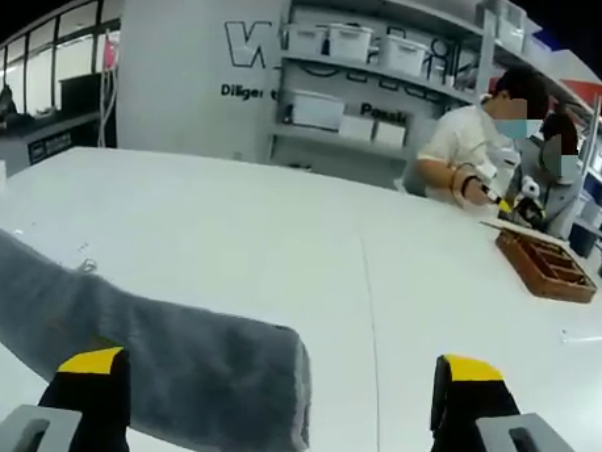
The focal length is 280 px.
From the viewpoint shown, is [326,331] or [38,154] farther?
[38,154]

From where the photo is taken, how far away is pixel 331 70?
216.0 centimetres

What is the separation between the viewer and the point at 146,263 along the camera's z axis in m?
0.39

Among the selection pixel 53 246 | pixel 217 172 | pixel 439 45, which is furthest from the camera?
pixel 439 45

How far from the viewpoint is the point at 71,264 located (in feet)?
1.11

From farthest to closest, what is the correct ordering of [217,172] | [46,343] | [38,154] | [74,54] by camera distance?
[74,54] → [38,154] → [217,172] → [46,343]

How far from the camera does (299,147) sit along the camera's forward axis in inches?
95.23

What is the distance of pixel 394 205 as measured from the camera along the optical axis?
0.79 m

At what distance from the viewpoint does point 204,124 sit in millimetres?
2434

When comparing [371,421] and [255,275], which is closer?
[371,421]

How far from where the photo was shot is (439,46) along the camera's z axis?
1.93 metres

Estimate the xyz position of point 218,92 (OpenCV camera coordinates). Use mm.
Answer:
(-740, -1256, 2303)

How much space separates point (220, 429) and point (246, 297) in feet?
0.64

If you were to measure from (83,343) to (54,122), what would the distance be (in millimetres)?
2518

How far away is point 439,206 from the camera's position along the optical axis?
856 mm

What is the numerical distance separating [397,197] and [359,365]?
65.5cm

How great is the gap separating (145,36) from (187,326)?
2.90m

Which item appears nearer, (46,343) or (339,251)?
(46,343)

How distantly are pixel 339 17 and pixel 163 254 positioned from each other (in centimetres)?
244.1

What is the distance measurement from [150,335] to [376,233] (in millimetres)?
491

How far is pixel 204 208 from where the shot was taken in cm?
58.1

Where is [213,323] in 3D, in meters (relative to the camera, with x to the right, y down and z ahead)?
(-0.103, 0.118, 0.306)

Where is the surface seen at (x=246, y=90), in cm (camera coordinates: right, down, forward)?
(-47.3, -125.0, 229.3)
